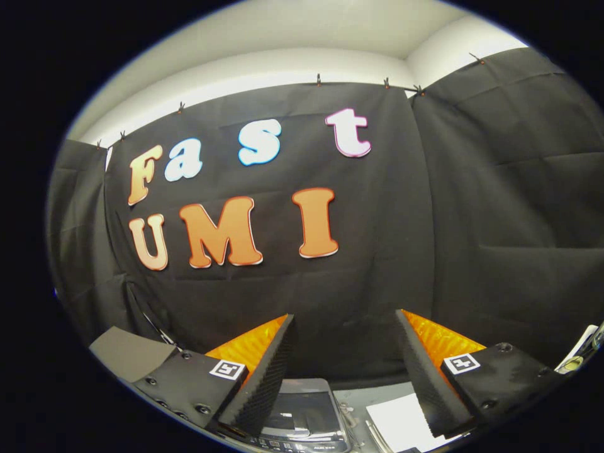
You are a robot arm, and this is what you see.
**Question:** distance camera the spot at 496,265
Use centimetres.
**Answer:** approximately 54.2 cm

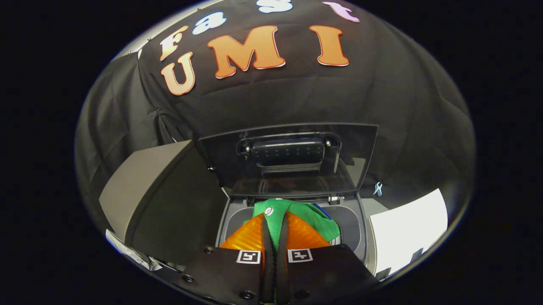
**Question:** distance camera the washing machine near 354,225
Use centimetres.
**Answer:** approximately 27.3 cm

